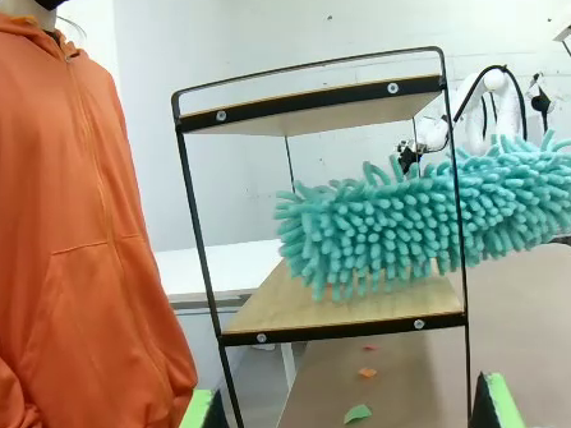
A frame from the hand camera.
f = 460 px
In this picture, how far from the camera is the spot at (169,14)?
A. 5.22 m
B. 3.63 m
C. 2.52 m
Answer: C
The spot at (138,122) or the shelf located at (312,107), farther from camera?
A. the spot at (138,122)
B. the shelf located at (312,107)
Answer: A
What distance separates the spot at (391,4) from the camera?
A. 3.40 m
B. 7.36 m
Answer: A
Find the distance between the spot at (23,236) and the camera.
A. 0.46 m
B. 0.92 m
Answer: A
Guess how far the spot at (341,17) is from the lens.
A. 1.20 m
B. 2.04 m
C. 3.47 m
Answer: C
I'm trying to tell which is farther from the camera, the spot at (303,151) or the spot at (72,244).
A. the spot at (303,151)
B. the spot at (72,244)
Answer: A
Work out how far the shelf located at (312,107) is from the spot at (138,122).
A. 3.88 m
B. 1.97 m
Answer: B
